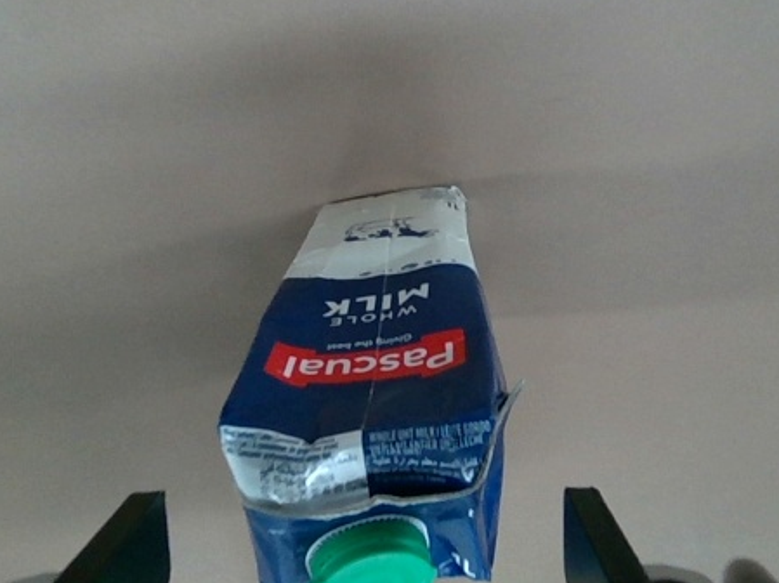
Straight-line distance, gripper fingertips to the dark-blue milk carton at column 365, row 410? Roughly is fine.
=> 22 mm
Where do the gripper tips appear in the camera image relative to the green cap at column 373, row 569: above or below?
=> above
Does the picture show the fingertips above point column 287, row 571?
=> yes
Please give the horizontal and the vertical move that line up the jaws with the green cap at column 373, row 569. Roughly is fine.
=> 2 mm to the right and 15 mm down
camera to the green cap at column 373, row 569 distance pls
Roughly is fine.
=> 160 mm
